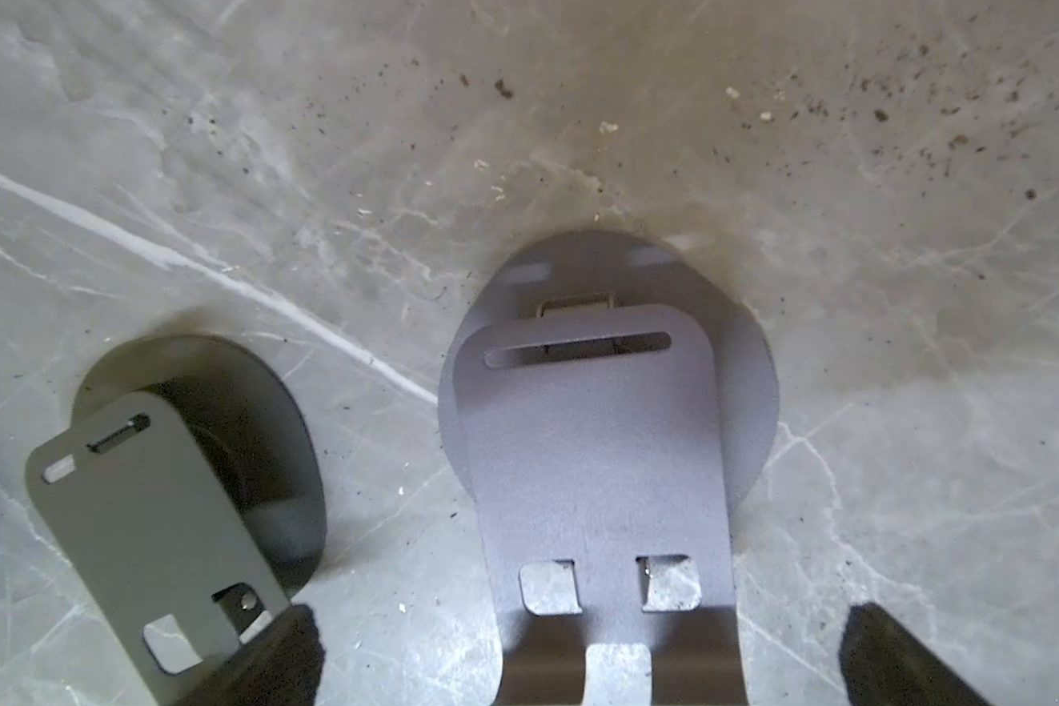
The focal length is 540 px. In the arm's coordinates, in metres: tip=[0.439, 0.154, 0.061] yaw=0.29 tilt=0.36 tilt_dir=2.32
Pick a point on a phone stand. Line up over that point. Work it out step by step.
Phone stand: at (596, 467)
Where the gripper would land: (597, 540)
Error right in the image ≈ -0.001 m
Error up in the image ≈ 0.017 m
Image right, in the arm's axes = (cos(yaw), sin(yaw)) = (cos(0.29), sin(0.29)) = (0.958, 0.286)
Image up, in the arm's axes = (-sin(yaw), cos(yaw)) = (-0.286, 0.958)
Move = error right × image right + error up × image up = -0.001 × (0.958, 0.286) + 0.017 × (-0.286, 0.958) = (-0.006, 0.016) m
New position = tip + move = (0.439, 0.154) + (-0.006, 0.016) = (0.433, 0.170) m
Length of the move = √((-0.006)² + 0.016²) = 0.017 m
Lined up before the move (within 0.02 m)? 0.017 < 0.02, so yes
